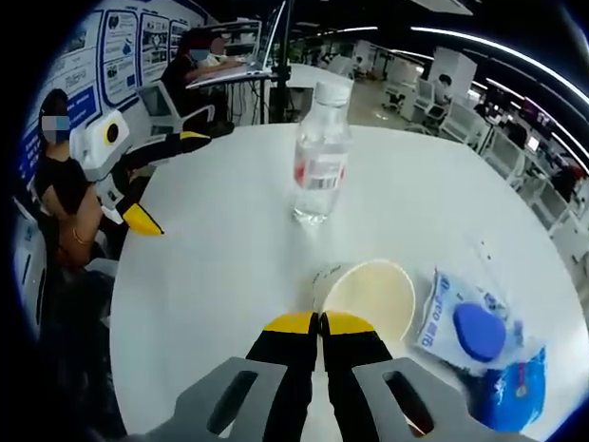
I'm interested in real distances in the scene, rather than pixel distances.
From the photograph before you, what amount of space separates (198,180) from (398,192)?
1.218 feet

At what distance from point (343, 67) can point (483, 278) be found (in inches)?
99.57

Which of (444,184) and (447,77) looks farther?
(447,77)

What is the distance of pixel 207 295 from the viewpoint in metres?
0.200

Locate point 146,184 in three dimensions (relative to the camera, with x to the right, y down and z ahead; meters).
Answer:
(-0.309, -0.073, 0.331)

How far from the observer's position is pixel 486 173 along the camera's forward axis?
49.1cm

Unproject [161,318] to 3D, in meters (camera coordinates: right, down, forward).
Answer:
(-0.154, 0.108, 0.173)

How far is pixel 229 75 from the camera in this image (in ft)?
1.554

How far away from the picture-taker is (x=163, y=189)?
31.8cm

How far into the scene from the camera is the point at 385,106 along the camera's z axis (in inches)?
144.28

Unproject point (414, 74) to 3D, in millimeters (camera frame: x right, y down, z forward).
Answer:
(2832, -3685, 3355)

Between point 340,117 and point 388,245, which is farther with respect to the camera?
point 388,245

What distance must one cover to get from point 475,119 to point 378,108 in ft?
7.381

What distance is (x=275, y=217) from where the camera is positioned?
0.927ft

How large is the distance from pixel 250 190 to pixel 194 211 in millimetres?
97

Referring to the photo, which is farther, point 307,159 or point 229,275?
point 229,275

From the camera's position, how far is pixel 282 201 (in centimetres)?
30.6

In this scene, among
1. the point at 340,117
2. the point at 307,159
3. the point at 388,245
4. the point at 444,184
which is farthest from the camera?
the point at 444,184

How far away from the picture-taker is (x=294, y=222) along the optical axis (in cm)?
27.8

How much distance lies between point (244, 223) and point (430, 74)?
5.825m

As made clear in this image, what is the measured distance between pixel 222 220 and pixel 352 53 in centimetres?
563.7

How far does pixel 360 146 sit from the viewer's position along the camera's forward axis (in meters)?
0.457

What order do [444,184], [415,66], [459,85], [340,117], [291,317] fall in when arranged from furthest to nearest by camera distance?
[415,66], [459,85], [444,184], [340,117], [291,317]
